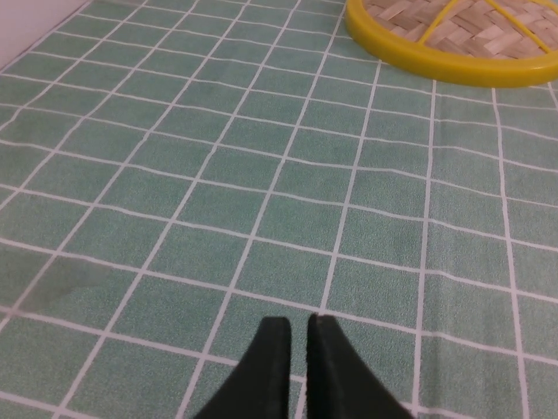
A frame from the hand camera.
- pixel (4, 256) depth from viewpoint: 27.2 cm.
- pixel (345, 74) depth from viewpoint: 43.6 cm.
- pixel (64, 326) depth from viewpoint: 24.3 cm.
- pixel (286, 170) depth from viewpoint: 33.8 cm.
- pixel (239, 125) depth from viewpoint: 37.4 cm.
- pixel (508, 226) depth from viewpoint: 31.1 cm.
